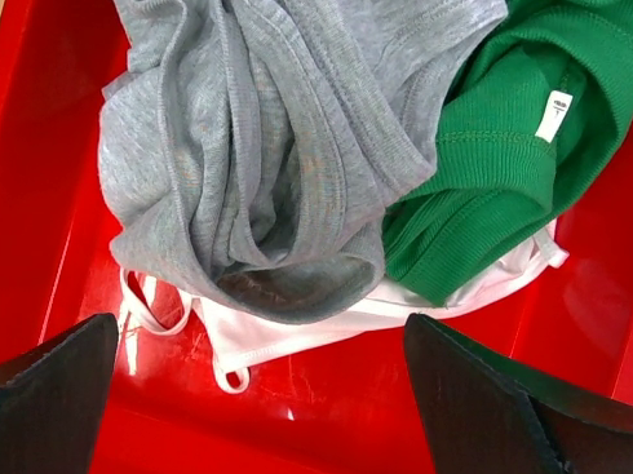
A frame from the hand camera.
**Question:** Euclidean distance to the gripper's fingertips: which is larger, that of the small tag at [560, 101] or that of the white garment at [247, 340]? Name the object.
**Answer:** the small tag

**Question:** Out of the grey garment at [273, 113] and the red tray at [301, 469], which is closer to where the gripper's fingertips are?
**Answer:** the grey garment

